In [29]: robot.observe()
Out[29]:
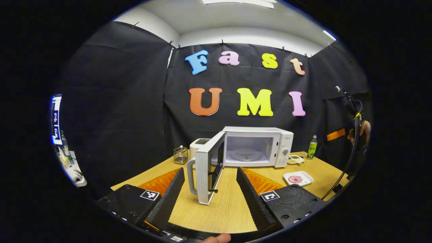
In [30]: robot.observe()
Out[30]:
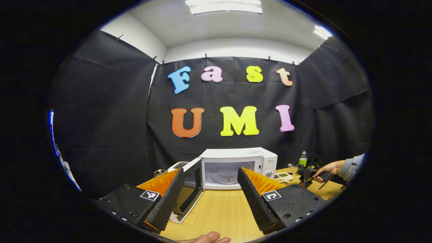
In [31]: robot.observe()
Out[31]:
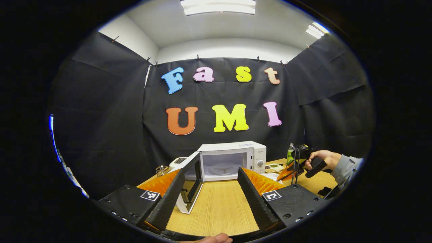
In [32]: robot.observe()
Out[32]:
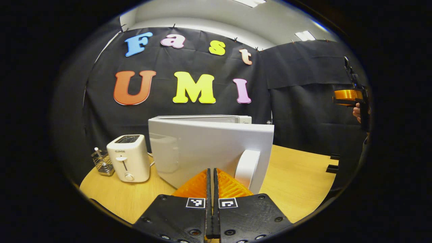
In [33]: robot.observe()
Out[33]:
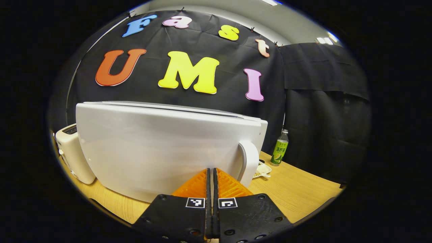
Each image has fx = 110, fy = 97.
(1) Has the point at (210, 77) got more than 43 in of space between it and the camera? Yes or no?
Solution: No.
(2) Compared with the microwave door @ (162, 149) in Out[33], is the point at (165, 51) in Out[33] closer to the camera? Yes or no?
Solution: No.
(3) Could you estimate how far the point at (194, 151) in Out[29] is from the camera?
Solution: 20.8 in.
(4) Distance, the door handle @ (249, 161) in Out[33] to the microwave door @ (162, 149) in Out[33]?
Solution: 4.2 in.
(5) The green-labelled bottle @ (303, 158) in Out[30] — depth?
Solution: 18.7 in.
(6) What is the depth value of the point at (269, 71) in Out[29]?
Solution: 33.4 in.
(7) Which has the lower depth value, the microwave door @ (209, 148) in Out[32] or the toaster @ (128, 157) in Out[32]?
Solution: The microwave door.
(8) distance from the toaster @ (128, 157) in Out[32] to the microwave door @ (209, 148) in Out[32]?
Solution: 10.5 in.
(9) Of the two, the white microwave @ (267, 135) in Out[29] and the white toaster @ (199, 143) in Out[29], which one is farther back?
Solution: The white toaster.
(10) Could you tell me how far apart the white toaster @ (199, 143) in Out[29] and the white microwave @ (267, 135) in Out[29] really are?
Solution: 14.2 in.
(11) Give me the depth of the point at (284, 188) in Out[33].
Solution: 9.5 in.
